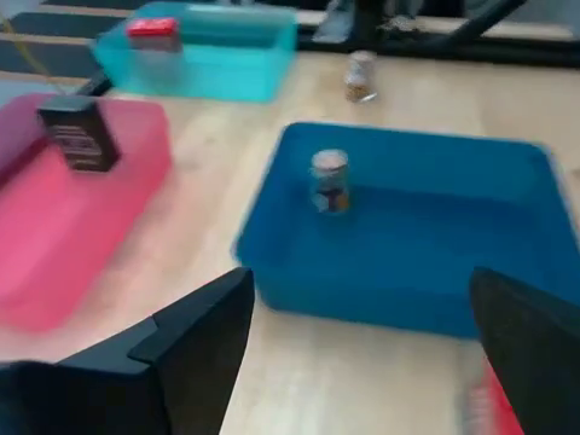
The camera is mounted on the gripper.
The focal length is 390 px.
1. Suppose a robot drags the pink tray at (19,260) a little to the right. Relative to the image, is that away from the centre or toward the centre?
Toward the centre
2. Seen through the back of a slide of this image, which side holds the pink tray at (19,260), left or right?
Right
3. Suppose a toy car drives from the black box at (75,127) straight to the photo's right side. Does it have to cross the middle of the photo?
Yes
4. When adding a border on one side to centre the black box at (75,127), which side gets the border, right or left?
Left
